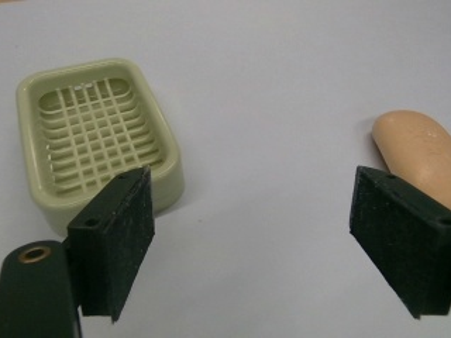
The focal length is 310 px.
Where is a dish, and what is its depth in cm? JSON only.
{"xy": [95, 138], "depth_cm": 21.3}
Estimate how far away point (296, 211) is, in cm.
20.3
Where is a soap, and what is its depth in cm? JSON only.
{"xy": [427, 161], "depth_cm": 20.4}
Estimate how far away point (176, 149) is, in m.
0.185
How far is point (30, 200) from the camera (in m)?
0.193
